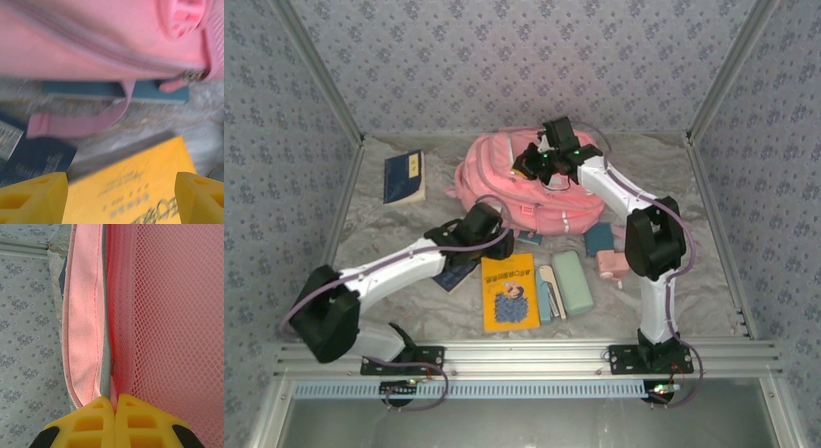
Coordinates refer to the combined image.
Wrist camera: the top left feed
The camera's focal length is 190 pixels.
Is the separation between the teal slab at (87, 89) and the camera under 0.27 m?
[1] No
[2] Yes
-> 2
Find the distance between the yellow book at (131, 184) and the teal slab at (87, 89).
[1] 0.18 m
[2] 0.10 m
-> 2
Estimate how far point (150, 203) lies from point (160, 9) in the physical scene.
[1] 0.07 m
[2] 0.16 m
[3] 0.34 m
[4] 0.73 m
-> 2
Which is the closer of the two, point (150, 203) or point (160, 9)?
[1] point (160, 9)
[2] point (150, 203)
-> 1
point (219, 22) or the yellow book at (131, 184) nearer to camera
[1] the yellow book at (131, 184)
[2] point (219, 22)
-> 2
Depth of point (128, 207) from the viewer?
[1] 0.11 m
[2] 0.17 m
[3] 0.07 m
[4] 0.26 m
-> 2
